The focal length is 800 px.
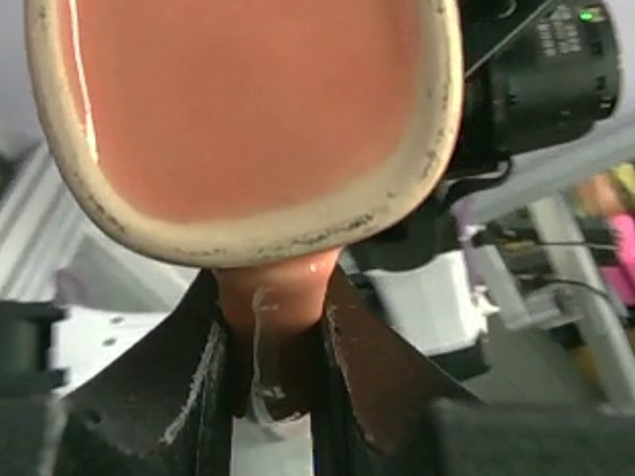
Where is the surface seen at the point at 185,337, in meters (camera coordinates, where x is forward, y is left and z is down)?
(0.101, 0.017, 0.012)

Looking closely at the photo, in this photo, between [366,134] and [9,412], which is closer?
[9,412]

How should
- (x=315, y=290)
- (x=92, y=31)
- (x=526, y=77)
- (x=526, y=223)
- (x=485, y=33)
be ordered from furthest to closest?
(x=526, y=223)
(x=526, y=77)
(x=485, y=33)
(x=315, y=290)
(x=92, y=31)

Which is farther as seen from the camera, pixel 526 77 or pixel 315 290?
pixel 526 77

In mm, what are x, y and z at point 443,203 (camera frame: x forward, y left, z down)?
(374, -58, -17)

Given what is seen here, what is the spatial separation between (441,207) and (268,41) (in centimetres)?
30.1

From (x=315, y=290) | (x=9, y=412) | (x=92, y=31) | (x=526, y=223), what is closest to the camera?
(x=9, y=412)

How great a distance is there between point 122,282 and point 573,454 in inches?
33.73

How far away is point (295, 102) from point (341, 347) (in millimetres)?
31

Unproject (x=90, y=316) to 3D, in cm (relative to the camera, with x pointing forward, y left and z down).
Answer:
(57.2, 16.3, 5.6)

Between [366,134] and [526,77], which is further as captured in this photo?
[526,77]

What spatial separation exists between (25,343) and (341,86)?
0.51 metres

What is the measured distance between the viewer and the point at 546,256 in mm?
958

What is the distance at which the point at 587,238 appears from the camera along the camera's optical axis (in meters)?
0.96

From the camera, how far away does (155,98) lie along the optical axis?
84 millimetres

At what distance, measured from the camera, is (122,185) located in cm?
8.6

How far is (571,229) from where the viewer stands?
3.075ft

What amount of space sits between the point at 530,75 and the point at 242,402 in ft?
0.79

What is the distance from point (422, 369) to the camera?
9.2 cm

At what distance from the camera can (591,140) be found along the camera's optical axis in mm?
752

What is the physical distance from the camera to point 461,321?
1.735ft

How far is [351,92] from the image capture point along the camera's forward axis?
0.279 ft
